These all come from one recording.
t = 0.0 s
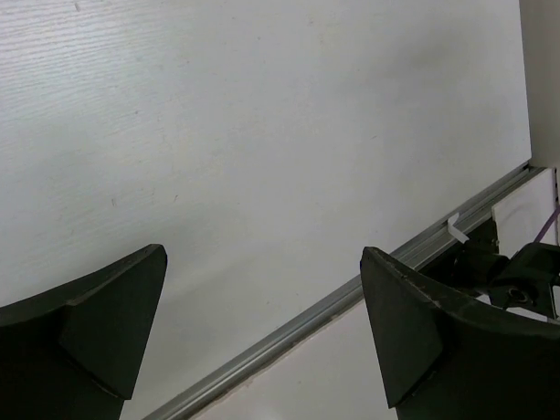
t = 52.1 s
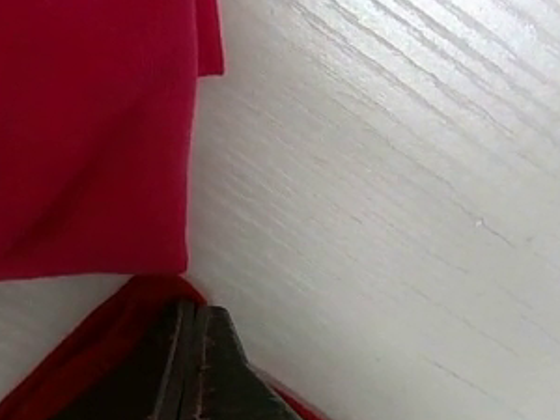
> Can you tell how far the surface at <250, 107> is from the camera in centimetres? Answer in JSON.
{"answer_cm": 14.1}
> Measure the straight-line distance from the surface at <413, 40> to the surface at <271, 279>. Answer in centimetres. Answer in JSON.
{"answer_cm": 5.4}
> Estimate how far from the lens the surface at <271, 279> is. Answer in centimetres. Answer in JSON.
{"answer_cm": 15.2}
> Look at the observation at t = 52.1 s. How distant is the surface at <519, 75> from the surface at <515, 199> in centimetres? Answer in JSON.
{"answer_cm": 2.5}
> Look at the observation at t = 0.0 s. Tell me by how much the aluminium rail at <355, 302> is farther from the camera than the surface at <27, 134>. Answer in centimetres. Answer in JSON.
{"answer_cm": 19.9}
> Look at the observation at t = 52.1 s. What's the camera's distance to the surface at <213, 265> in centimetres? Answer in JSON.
{"answer_cm": 15.0}
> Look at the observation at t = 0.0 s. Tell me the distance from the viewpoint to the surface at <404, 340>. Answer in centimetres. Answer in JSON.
{"answer_cm": 10.0}
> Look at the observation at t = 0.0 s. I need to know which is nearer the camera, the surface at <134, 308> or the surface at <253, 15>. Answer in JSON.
{"answer": "surface at <134, 308>"}
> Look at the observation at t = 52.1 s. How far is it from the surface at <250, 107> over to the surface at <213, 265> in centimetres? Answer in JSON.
{"answer_cm": 3.3}
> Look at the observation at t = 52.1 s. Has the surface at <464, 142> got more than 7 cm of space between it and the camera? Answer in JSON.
{"answer": true}
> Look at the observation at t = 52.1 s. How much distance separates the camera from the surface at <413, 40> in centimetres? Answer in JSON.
{"answer_cm": 14.1}
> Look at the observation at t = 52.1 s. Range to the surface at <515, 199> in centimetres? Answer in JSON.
{"answer_cm": 15.2}
